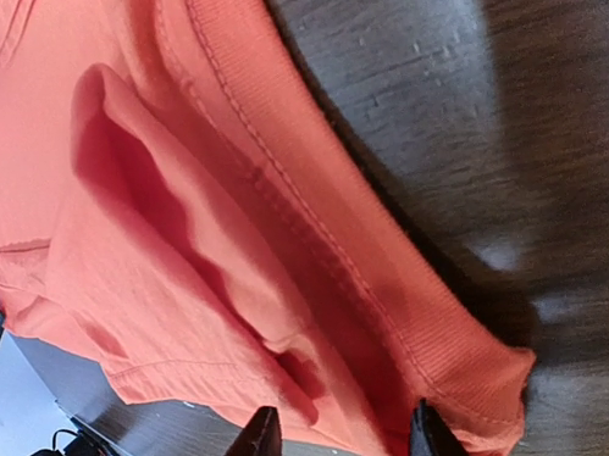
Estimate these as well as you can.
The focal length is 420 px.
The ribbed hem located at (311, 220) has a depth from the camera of 93 mm.
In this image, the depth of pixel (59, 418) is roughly 776 mm.
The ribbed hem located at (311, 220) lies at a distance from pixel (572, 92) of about 60 mm.
